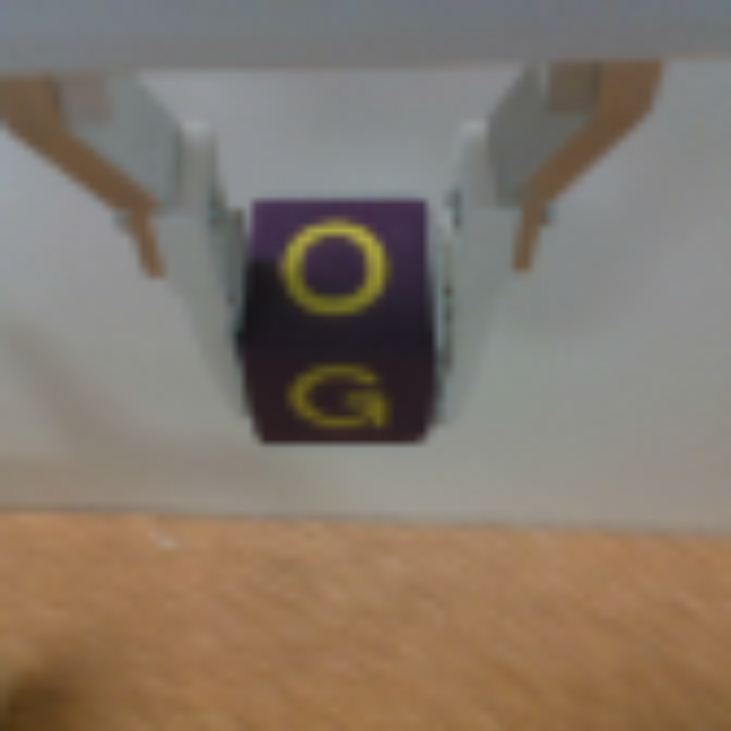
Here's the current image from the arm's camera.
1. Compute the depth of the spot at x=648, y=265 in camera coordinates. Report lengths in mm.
305 millimetres
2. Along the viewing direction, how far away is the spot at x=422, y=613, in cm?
37.9 centimetres
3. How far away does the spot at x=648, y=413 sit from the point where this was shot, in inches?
13.7 inches
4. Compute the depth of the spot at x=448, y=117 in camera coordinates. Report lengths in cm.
28.7 centimetres
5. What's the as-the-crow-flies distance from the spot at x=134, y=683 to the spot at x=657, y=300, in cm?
25.3 centimetres
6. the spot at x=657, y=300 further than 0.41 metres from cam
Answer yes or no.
no
